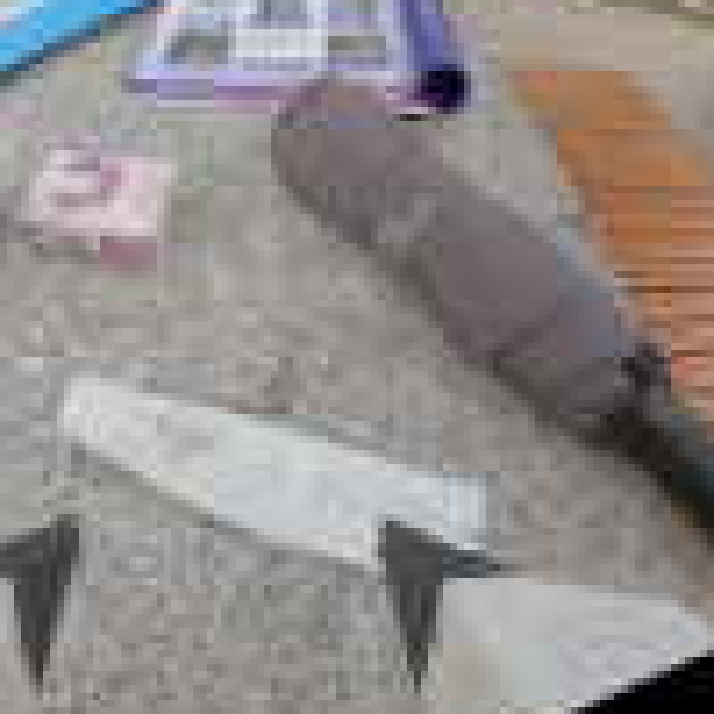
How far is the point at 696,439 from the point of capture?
0.24 meters

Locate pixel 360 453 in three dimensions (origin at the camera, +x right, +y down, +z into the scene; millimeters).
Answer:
(2, 39, 248)

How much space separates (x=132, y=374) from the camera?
0.26 meters

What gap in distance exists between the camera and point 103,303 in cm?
27.8

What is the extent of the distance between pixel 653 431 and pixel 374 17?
0.39 meters

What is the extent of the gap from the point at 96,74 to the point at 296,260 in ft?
0.74

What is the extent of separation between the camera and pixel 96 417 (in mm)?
222

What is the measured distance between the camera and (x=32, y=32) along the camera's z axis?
1.247 ft

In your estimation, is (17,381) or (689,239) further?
(689,239)

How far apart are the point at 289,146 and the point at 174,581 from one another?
22.0 centimetres

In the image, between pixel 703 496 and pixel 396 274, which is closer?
pixel 703 496

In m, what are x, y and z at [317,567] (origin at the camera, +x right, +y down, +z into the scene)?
(-0.012, 0.080, 0.228)

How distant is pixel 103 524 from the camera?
0.725 ft

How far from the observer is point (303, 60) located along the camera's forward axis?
41.0 centimetres

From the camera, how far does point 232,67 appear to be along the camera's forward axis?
39.8cm

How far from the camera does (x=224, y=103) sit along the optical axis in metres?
0.38

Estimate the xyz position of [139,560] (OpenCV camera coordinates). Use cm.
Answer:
(-7.7, 7.9, 21.6)

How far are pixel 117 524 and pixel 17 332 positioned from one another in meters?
0.11

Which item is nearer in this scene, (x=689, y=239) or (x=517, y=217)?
(x=517, y=217)

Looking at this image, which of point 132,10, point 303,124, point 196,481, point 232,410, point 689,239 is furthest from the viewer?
point 689,239

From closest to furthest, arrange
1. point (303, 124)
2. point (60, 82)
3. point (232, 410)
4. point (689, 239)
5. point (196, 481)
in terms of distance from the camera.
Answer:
point (196, 481)
point (232, 410)
point (303, 124)
point (60, 82)
point (689, 239)

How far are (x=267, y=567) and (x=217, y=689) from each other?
5.1cm

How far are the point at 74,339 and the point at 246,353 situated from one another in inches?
3.13
